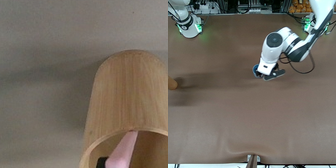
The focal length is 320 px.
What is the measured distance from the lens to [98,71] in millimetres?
321

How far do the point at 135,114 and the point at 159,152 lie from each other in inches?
2.69

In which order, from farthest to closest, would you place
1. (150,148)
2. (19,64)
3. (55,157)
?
(55,157) → (19,64) → (150,148)

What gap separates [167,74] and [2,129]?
19.8 centimetres

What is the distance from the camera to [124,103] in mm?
241

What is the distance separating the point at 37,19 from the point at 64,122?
0.399ft

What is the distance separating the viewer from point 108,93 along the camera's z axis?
26.4 cm

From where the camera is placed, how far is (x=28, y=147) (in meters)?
0.398

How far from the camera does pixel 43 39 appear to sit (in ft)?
1.070

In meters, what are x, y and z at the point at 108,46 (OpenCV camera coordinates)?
(0.025, -0.038, 0.321)

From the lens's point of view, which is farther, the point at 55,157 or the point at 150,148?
the point at 55,157

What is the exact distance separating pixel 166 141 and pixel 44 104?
149mm

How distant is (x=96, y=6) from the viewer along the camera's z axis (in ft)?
0.991

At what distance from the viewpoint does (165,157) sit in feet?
0.860

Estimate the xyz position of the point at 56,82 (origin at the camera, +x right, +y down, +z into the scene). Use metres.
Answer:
(-0.028, -0.002, 0.349)

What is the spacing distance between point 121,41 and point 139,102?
97 millimetres

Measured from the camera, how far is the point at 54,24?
0.317m

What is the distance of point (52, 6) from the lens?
308 millimetres

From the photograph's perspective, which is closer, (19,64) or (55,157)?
(19,64)

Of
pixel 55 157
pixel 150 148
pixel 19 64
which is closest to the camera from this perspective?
pixel 150 148

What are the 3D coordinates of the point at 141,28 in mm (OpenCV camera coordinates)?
(56, -54, 307)

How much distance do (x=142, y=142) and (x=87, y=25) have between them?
0.402ft
